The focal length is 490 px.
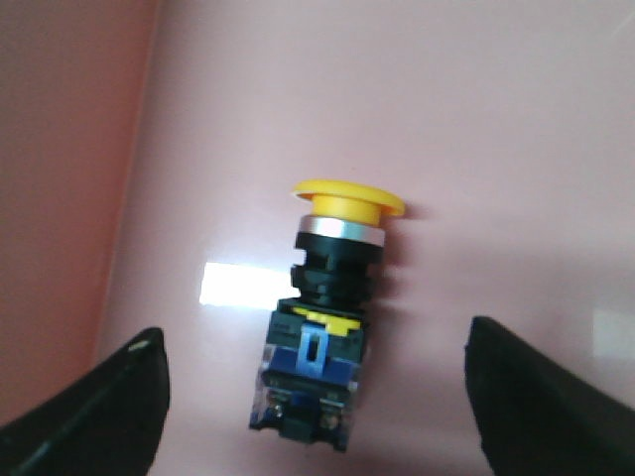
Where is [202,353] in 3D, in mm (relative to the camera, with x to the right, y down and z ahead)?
(-42, 48, 185)

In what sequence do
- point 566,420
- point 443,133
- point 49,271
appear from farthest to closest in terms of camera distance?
1. point 443,133
2. point 49,271
3. point 566,420

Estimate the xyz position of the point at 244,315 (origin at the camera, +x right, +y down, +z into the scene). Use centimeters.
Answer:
(-2.6, 3.4, 18.6)

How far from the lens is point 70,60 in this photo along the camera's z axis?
0.166m

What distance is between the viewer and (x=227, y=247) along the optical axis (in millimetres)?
190

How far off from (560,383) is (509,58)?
0.465 feet

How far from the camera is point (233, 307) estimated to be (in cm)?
18.7

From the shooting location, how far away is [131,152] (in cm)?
20.1

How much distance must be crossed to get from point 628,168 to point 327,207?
0.111 meters

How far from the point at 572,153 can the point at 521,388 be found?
0.395ft

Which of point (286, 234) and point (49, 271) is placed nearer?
point (49, 271)

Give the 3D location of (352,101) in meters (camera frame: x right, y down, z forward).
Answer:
(0.015, -0.049, 0.193)

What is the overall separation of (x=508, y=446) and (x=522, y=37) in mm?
154

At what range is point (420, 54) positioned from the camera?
19.2 centimetres

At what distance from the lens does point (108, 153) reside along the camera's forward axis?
0.189 m

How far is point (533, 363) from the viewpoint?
0.298 feet

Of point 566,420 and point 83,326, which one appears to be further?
point 83,326

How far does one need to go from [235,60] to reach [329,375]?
131mm

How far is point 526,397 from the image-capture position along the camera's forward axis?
3.42 inches

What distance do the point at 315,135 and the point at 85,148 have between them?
0.084 metres

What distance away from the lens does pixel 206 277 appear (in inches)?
7.47

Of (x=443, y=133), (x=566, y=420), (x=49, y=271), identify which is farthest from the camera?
(x=443, y=133)
